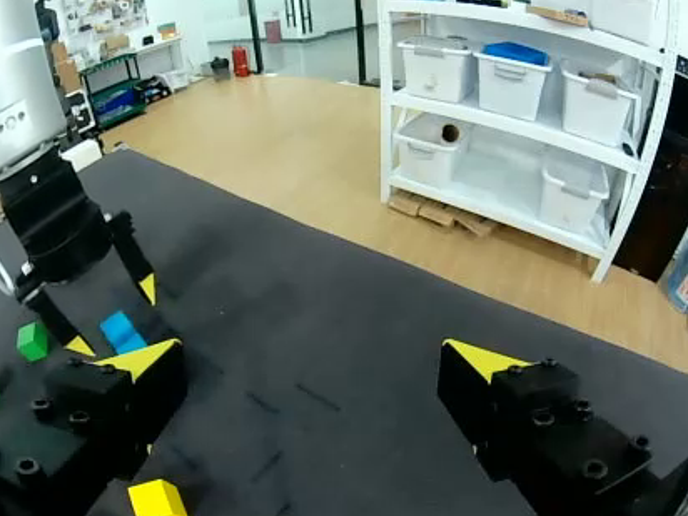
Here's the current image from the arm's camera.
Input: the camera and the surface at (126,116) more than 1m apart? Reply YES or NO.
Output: YES.
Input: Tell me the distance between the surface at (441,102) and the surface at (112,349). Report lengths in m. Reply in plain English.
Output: Somewhere around 1.33m.
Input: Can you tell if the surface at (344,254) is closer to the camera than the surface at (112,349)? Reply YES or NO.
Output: NO.
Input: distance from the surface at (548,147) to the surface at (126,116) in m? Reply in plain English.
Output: I'd say 3.55m.
